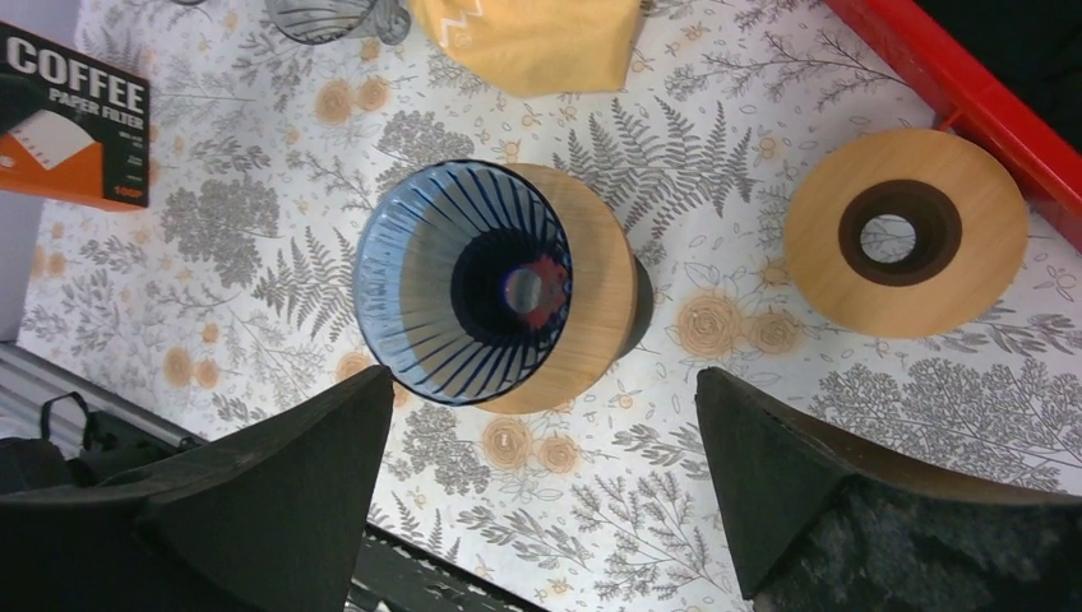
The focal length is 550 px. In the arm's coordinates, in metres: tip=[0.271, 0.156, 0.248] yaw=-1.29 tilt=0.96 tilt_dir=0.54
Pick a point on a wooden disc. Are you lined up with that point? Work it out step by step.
Wooden disc: at (918, 175)
Where the gripper would land if lowered straight down: (671, 350)
Error right in the image ≈ 0.142 m
Error up in the image ≈ 0.100 m
Image right, in the arm's axes = (cos(yaw), sin(yaw)) = (cos(-1.29), sin(-1.29)) = (0.277, -0.961)
Image up, in the arm's axes = (-sin(yaw), cos(yaw)) = (0.961, 0.277)
Move = error right · image right + error up · image up = 0.142 · (0.277, -0.961) + 0.100 · (0.961, 0.277) = (0.135, -0.109) m
Target = tip + move = (0.271, 0.156) + (0.135, -0.109) = (0.406, 0.047) m
Distance to move = √(0.135² + (-0.109)²) = 0.174 m
Lined up (within 0.02 m)? 0.174 ≥ 0.02, so no
